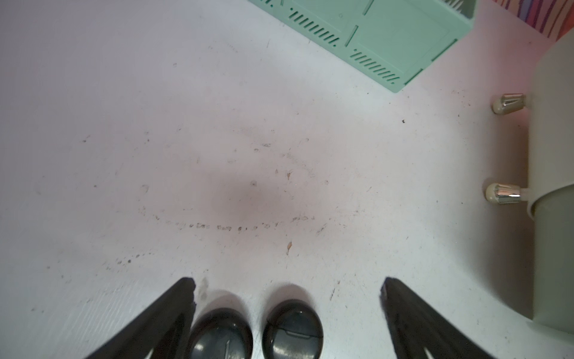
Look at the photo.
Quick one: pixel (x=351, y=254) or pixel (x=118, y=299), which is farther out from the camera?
It's pixel (x=351, y=254).
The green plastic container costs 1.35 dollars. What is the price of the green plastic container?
1.35 dollars
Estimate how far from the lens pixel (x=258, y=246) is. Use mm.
Maybe 177 mm.
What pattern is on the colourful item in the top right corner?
It has a pattern of coloured stripes.
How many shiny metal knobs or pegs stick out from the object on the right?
There are two.
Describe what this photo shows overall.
A pale, marked surface fills most of the view, with a green plastic container at the top and a whitish object on the right. Two rounded black objects sit at the bottom, between the dark gripper fingers. A bit of something colourful shows in the top right corner.
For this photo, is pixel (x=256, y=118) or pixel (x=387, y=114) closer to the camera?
It's pixel (x=256, y=118).
